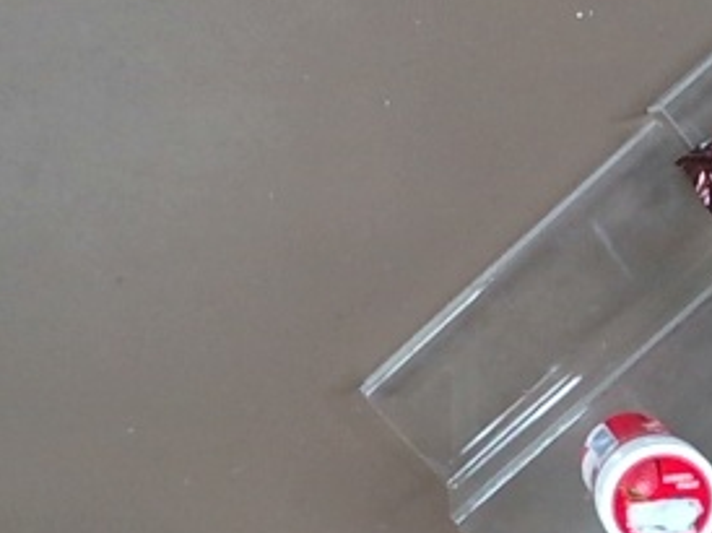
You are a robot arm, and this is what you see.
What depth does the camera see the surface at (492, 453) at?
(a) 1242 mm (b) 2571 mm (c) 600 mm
c
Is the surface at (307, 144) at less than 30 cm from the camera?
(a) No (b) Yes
a
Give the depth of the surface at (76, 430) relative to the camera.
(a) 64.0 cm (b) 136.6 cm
a
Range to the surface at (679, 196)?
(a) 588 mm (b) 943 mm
a
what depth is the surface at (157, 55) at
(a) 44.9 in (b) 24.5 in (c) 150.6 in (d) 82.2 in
b
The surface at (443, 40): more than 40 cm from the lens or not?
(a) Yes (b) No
a
